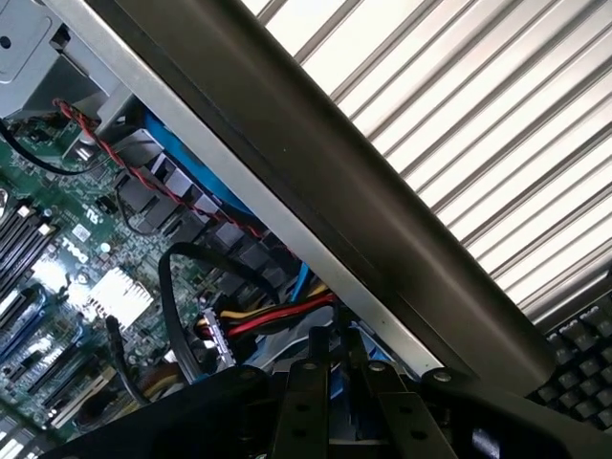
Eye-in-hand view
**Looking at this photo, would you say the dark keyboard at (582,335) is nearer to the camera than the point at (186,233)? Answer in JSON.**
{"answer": false}

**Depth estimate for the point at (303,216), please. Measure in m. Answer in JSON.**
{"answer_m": 0.14}

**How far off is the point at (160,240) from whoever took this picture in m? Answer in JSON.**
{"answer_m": 0.32}

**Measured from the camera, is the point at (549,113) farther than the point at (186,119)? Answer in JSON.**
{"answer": true}

